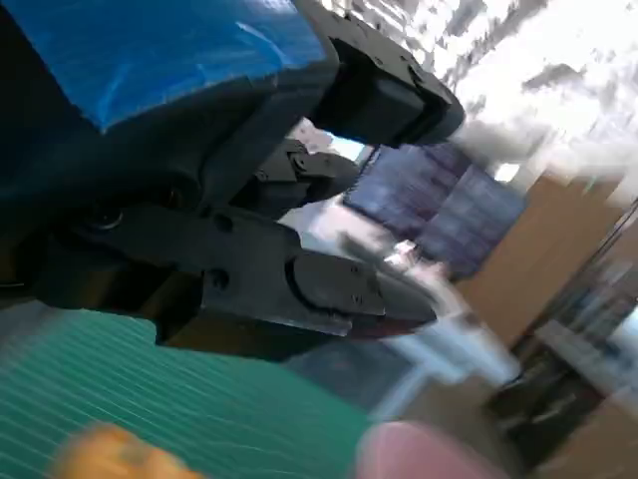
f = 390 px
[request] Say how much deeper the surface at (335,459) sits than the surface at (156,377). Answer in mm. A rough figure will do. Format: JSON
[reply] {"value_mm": 51}
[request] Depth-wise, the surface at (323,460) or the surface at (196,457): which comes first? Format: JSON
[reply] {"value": "surface at (196,457)"}
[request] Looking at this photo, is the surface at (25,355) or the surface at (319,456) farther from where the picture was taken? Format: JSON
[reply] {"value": "surface at (319,456)"}
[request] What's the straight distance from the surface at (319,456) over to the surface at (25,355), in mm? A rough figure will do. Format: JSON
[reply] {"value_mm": 259}
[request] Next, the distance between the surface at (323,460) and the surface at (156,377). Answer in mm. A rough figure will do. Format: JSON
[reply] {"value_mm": 173}
